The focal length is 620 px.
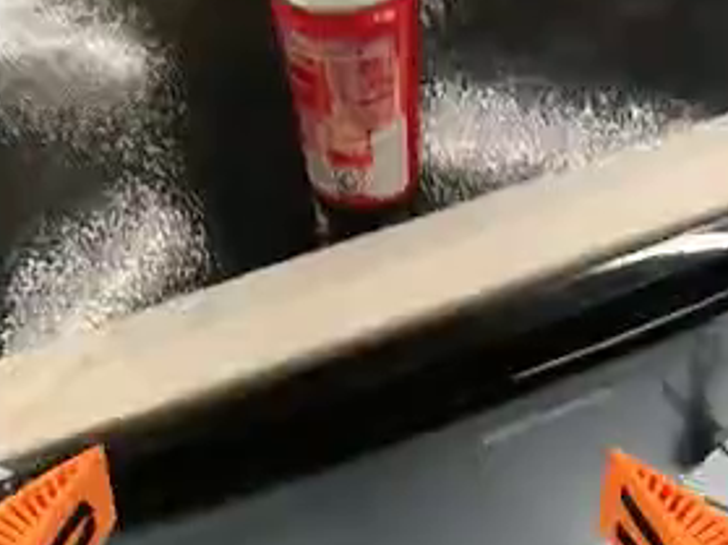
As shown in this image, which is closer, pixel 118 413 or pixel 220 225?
pixel 118 413

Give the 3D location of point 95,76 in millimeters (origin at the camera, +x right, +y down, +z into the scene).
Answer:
(-171, -123, 406)

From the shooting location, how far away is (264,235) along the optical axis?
31.6cm

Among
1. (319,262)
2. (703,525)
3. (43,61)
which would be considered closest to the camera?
(703,525)

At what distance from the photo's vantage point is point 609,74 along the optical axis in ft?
1.184

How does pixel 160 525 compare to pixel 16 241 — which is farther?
pixel 16 241

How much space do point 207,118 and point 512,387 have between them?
23.2cm

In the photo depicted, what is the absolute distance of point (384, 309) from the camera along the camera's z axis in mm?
276

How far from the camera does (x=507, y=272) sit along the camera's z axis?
0.283 m

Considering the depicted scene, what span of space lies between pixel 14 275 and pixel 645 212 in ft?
1.019

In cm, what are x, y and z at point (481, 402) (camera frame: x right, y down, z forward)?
(5.3, 6.0, 27.8)

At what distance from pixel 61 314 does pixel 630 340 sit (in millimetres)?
270

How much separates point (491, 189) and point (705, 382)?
0.185 metres

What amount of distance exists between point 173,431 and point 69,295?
3.79 inches

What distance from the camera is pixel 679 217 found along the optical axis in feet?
0.966

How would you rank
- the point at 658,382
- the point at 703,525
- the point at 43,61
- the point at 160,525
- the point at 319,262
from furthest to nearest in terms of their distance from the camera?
1. the point at 43,61
2. the point at 658,382
3. the point at 319,262
4. the point at 160,525
5. the point at 703,525

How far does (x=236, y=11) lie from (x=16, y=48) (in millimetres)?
150

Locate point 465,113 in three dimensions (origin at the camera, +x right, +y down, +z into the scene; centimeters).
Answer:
(5.5, -8.5, 35.2)

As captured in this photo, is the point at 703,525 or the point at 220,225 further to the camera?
the point at 220,225

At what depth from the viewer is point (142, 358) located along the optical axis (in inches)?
10.77

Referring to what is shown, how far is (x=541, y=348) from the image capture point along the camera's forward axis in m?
0.285

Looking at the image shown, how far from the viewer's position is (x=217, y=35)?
42.2 centimetres

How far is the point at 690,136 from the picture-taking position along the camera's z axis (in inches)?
12.70
